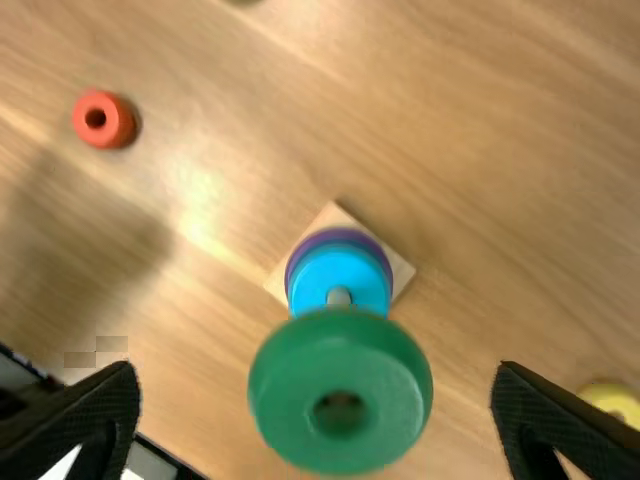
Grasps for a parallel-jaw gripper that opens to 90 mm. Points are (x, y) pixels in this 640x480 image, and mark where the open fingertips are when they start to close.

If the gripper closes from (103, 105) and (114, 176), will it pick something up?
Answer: No

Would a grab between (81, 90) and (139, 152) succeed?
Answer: Yes

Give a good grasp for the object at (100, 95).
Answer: [[101, 161], [117, 81]]

